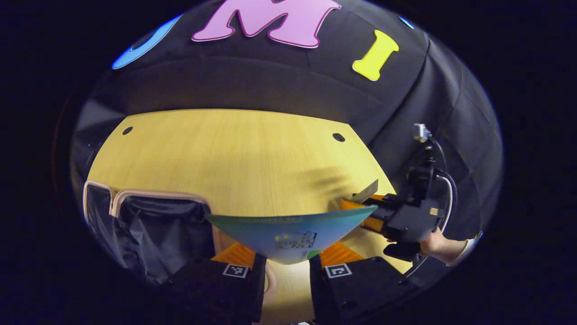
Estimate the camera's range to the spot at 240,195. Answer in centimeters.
Looks like 27.9 centimeters.
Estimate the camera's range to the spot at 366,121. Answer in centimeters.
Looks like 58.7 centimeters.
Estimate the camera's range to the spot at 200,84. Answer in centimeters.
Looks like 33.2 centimeters.
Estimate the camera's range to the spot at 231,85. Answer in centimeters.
Looks like 36.8 centimeters.
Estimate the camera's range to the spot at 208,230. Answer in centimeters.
Looks like 20.5 centimeters.
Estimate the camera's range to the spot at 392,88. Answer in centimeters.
Looks like 40.5 centimeters.
